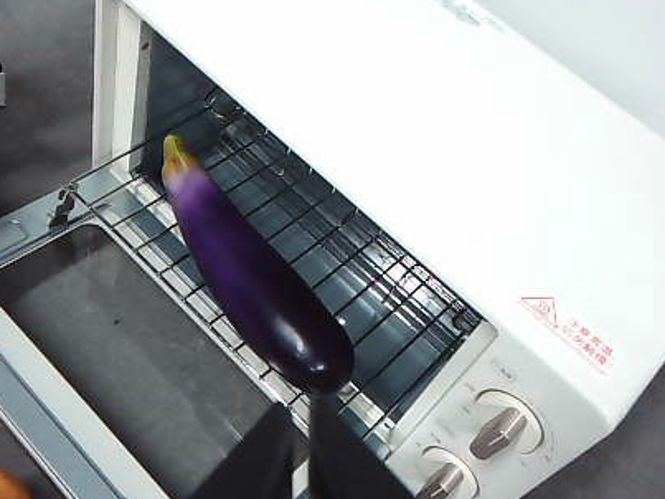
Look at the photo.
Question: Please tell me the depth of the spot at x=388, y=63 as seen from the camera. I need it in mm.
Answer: approximately 438mm

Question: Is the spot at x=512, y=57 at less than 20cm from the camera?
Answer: no

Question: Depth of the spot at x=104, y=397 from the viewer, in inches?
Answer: approximately 19.2in

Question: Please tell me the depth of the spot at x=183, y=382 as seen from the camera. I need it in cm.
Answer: approximately 50.8cm

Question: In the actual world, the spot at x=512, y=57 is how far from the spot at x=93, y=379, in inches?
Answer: approximately 13.5in

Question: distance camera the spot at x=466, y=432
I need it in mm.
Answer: approximately 404mm

